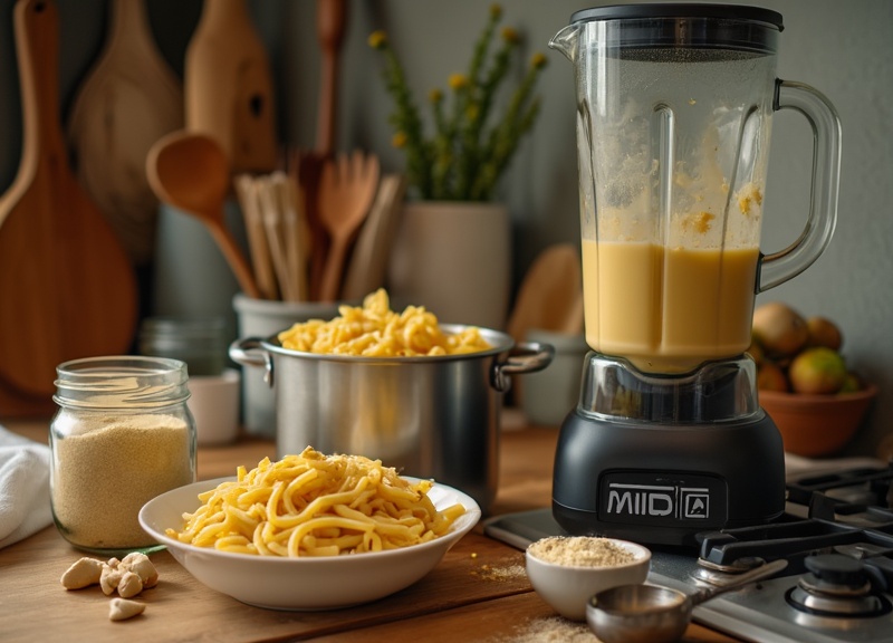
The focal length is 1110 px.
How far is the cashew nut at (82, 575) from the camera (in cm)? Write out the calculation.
Opposite edges: (60, 579), (103, 564)
Real size parallel to the image plane ≈ 3.6 cm
Size in the image = √((103 - 60)² + (579 - 564)²) = 46 px
Distance from the camera = focal length × real size / size in the image = 1110 × 3.6 / 46 = 86.9 cm
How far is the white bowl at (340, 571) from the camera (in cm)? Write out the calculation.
Opposite edges: (139, 513), (478, 522)
Real size parallel to the image plane ≈ 24.0 cm
Size in the image = √((478 - 139)² + (522 - 513)²) = 339 px
Distance from the camera = focal length × real size / size in the image = 1110 × 24.0 / 339 = 78.6 cm
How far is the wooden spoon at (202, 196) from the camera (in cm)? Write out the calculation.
Opposite edges: (146, 168), (261, 295)
Real size parallel to the image plane ≈ 24.1 cm
Size in the image = √((261 - 146)² + (295 - 168)²) = 171 px
Distance from the camera = focal length × real size / size in the image = 1110 × 24.1 / 171 = 156.4 cm
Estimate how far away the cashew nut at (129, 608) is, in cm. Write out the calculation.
Opposite edges: (109, 608), (145, 610)
Real size parallel to the image plane ≈ 2.6 cm
Size in the image = √((145 - 109)² + (610 - 608)²) = 36 px
Distance from the camera = focal length × real size / size in the image = 1110 × 2.6 / 36 = 80.2 cm
